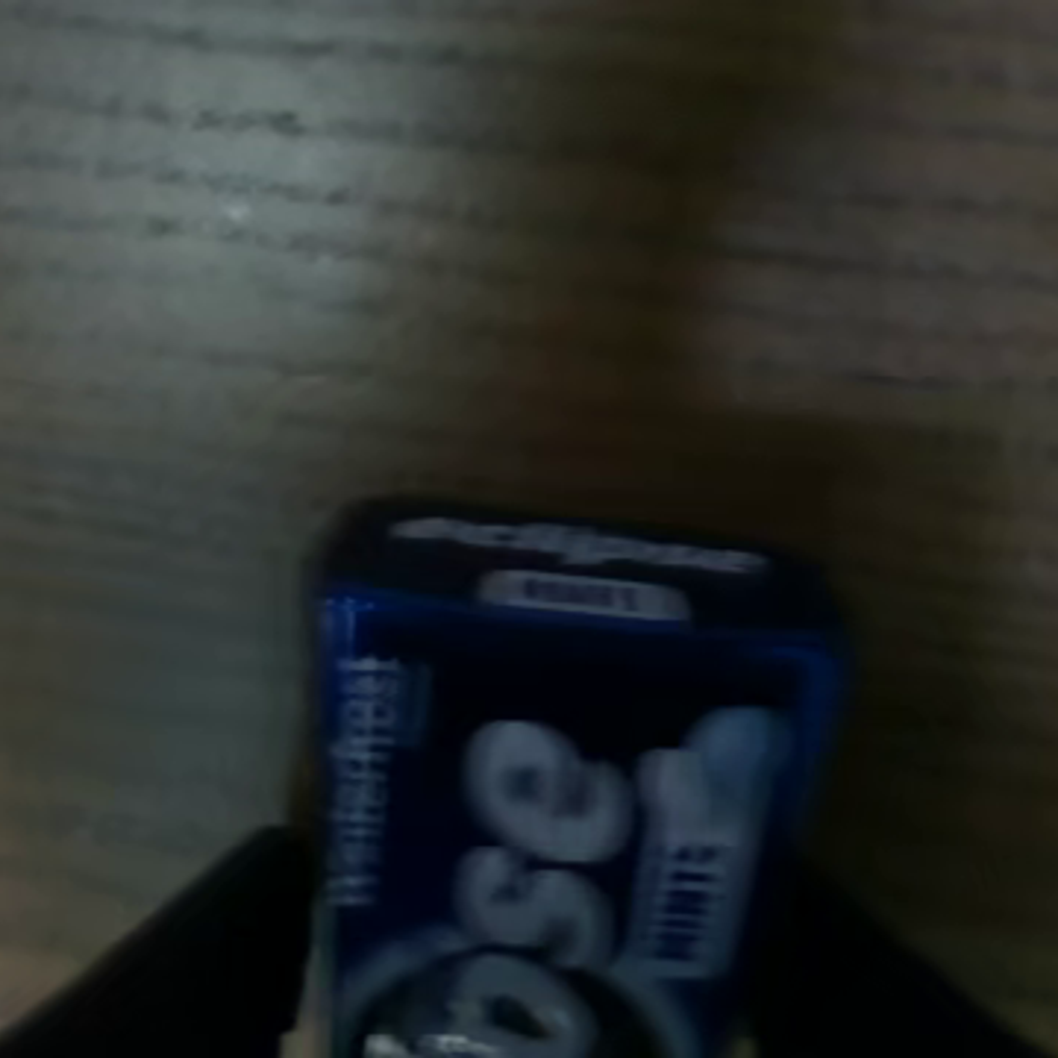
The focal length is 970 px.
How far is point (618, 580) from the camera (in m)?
0.075
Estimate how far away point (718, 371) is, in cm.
8.4
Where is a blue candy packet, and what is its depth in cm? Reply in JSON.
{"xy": [580, 674], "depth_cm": 7.0}
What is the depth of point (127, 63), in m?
0.079
